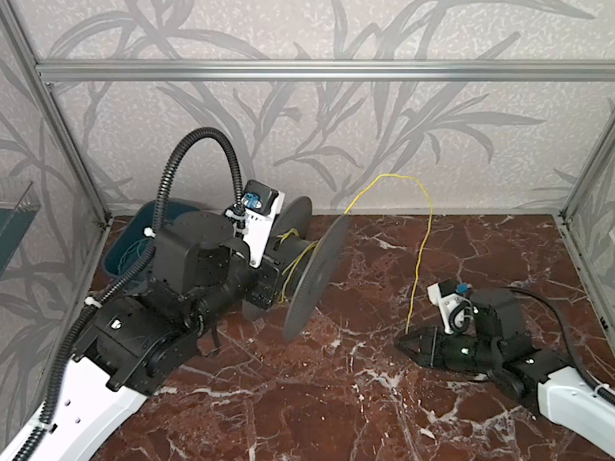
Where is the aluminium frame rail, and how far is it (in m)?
(50, 73), 0.959 m
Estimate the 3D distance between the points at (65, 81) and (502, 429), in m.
1.086
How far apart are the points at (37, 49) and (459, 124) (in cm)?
87.2
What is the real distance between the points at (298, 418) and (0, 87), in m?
0.814
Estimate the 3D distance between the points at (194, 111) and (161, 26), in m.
0.184
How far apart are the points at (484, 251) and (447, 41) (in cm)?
48.2
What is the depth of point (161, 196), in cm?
43.8
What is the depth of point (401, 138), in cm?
112.1
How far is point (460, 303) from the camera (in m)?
0.783
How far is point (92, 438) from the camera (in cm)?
42.5
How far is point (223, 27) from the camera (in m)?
0.925
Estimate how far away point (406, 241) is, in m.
1.182
